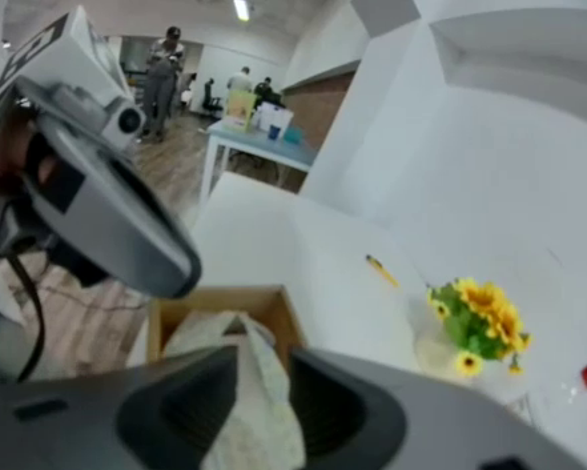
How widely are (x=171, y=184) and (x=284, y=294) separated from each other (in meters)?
2.162

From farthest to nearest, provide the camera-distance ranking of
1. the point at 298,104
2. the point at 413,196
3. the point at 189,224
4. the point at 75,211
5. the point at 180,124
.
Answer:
the point at 180,124 → the point at 298,104 → the point at 189,224 → the point at 413,196 → the point at 75,211

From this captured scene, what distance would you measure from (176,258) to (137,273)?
0.057 feet

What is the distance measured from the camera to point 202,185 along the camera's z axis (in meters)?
1.183

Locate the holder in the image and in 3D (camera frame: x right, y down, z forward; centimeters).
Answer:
[176, 313], at (-10.2, 6.9, 14.9)

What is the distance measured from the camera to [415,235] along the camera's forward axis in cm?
60.9

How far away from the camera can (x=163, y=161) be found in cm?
215.0

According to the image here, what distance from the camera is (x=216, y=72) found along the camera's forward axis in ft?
14.239

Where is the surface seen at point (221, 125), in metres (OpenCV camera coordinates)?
(-0.420, -0.686, 1.117)

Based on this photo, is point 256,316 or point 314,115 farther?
point 314,115

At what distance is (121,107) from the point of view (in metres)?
0.095

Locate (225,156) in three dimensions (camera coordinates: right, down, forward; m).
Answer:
(-0.769, -0.938, 2.199)

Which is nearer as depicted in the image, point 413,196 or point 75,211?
point 75,211

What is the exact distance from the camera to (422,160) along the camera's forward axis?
25.19 inches

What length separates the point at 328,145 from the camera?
3.170 ft

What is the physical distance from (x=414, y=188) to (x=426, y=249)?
0.221 meters

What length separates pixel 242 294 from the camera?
167mm

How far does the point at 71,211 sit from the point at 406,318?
47.8cm

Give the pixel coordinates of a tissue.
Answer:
(249,436)
